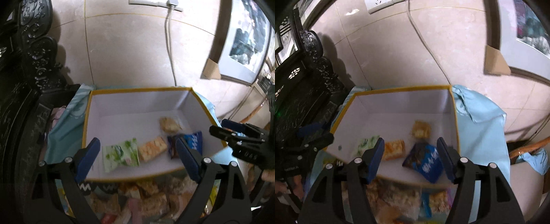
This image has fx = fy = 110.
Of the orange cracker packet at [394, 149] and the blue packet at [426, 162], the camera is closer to the blue packet.
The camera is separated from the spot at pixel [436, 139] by 11 inches.
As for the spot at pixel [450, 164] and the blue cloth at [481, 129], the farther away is the blue cloth at [481, 129].
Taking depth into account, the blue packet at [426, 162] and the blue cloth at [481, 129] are 8 inches apart.
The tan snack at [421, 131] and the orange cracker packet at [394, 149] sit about 3 inches from each other.
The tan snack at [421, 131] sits 11 inches from the camera.
